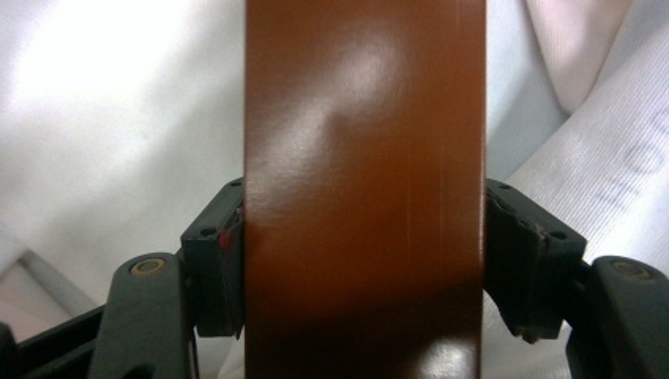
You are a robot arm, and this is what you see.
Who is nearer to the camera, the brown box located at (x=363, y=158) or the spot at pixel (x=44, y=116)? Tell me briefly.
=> The brown box located at (x=363, y=158) is closer.
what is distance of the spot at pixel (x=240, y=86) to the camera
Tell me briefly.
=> It's about 132 millimetres away.
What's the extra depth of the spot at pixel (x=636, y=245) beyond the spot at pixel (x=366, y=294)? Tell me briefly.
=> 22 millimetres more distance.
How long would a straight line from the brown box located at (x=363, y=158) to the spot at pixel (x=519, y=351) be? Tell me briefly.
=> Best guess: 80 millimetres.
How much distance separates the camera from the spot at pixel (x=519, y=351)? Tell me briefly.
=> Depth: 104 millimetres.
